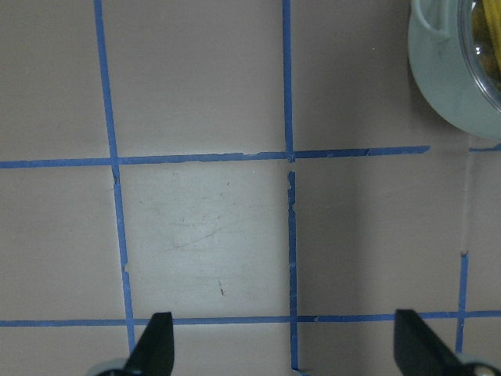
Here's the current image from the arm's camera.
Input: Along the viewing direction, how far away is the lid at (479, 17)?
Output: 39.1 centimetres
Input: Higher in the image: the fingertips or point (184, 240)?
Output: Point (184, 240)
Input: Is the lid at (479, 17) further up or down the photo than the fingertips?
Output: Up
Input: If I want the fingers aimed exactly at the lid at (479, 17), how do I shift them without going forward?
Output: Right: 23.2 centimetres / up: 21.6 centimetres
